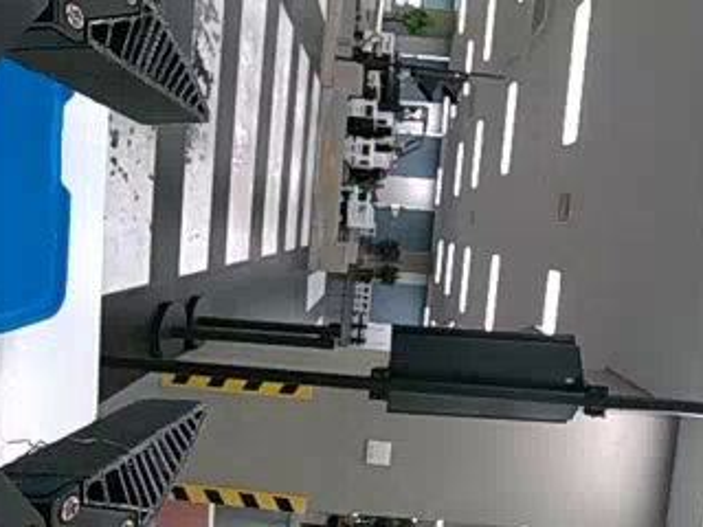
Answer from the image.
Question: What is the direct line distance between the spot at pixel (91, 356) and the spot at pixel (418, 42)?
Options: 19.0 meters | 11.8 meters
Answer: 11.8 meters

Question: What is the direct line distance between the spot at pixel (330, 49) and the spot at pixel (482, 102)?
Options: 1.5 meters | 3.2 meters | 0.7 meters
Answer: 3.2 meters

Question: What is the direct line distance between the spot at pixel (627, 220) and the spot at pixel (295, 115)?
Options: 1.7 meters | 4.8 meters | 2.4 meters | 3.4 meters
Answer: 3.4 meters

